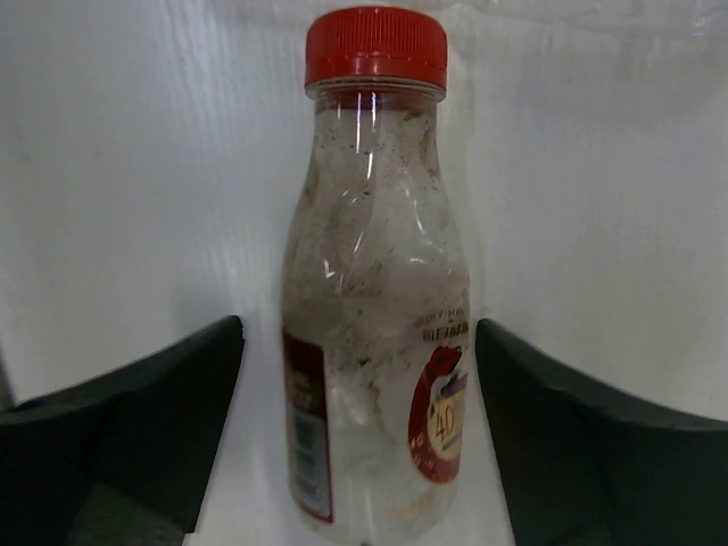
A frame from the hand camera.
The range offset of the point at (502, 171) beyond the point at (338, 114) is three centimetres.
In camera coordinates, the point at (358, 514) has a depth of twelve centimetres.
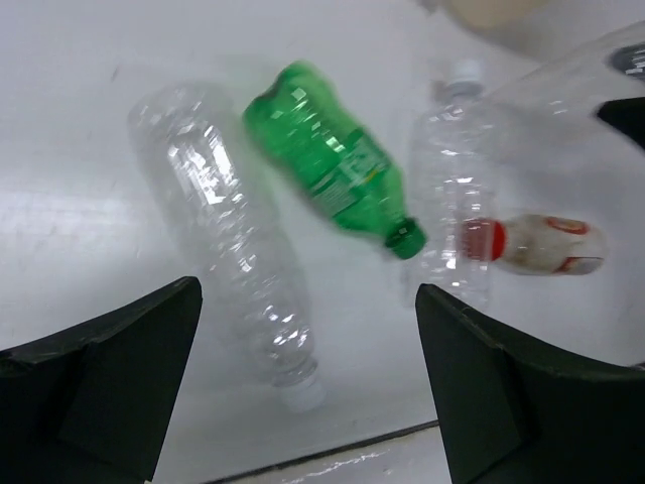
The range offset of the point at (421, 129) beyond the point at (277, 256) is six centimetres.
In camera coordinates, the point at (372, 446) has a depth of thirty-two centimetres.
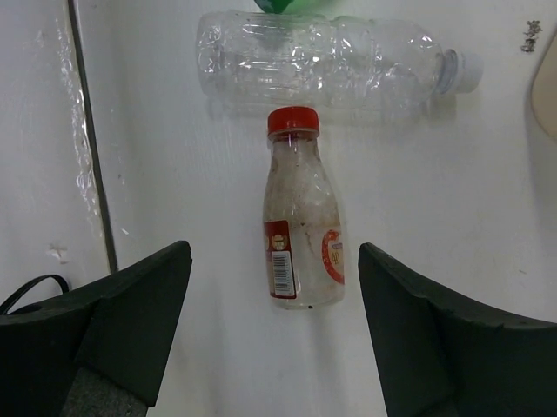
The range offset of the point at (540, 214) beyond the point at (371, 287) is seventeen centimetres.
In camera coordinates, the point at (65, 107) has a depth of twenty-eight centimetres.
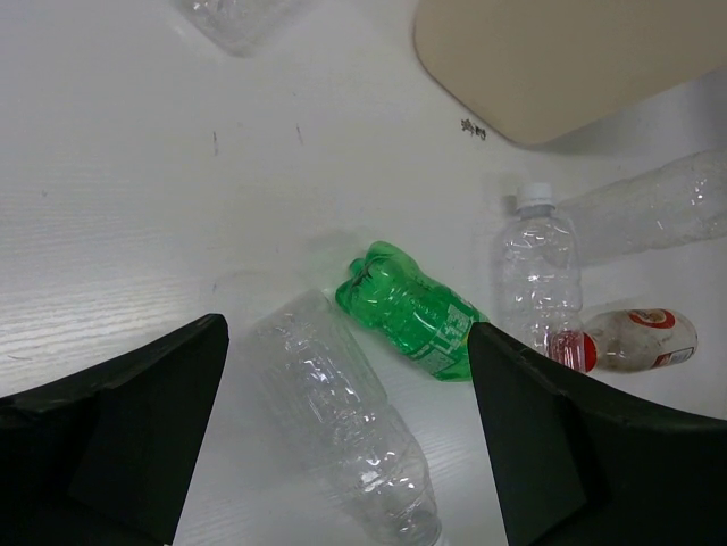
In camera coordinates, the point at (292, 129) has a depth of thirty-four centimetres.
